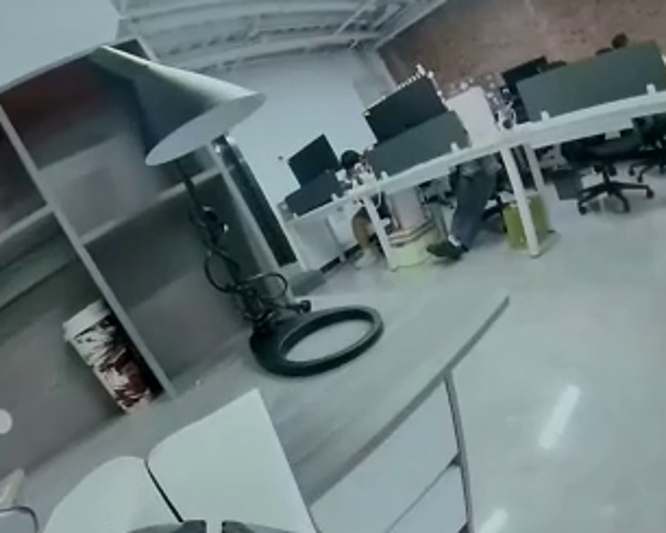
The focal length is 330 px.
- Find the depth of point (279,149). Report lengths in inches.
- 147.2 inches
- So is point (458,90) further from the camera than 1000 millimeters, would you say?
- Yes
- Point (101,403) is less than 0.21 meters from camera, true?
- No
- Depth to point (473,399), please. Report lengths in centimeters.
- 118.5 centimeters
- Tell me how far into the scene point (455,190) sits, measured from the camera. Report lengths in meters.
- 2.848 meters
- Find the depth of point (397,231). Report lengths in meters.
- 3.026 meters
